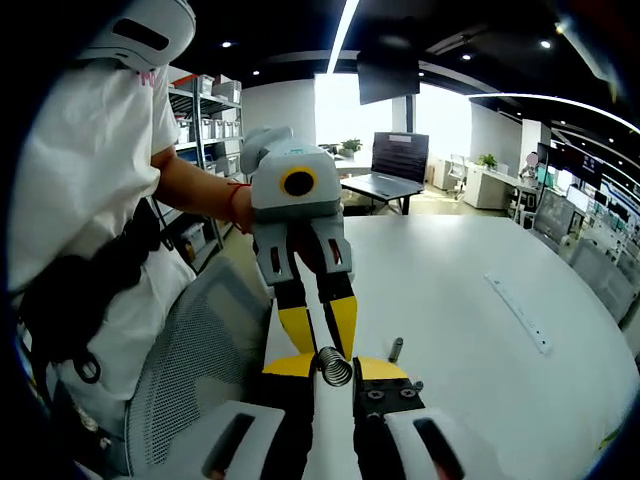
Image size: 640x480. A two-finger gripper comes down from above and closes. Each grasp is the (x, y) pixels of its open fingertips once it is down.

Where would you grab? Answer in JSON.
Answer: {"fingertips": [[384, 360], [406, 340]]}

